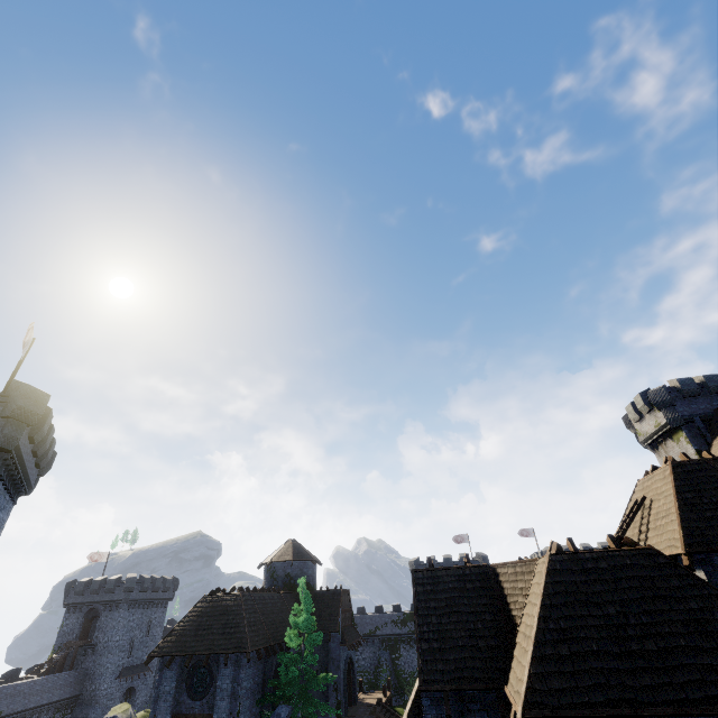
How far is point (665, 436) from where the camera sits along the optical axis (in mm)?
34625

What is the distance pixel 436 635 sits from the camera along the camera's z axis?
12.0m

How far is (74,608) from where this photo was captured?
171 ft

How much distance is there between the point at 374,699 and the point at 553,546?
3563cm

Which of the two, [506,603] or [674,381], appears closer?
[506,603]

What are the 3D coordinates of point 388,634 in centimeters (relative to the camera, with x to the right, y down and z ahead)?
(447, 4143, 5400)

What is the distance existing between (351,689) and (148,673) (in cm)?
3986

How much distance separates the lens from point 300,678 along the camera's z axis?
77.0 feet

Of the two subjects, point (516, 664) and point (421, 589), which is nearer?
point (516, 664)

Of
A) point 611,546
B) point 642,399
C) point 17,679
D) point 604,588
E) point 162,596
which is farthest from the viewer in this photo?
point 162,596

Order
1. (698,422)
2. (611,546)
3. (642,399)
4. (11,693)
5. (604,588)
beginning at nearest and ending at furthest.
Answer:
(604,588) → (611,546) → (698,422) → (642,399) → (11,693)

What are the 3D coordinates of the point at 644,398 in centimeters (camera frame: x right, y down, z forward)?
(2831, 395, 3559)

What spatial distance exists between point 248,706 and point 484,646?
64.4 feet

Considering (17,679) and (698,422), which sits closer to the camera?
(698,422)

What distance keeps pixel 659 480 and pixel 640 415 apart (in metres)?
27.6

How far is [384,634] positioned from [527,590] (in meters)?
53.9

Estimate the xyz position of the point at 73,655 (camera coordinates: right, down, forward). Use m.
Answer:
(-37.68, 39.16, 47.38)

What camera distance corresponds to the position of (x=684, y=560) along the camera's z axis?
11.1 metres

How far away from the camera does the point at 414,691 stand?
38.2ft

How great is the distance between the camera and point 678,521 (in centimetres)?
1214

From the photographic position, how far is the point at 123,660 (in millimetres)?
49750

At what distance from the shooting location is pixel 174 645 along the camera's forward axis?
2366cm

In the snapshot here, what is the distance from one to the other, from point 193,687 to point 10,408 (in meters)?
20.1
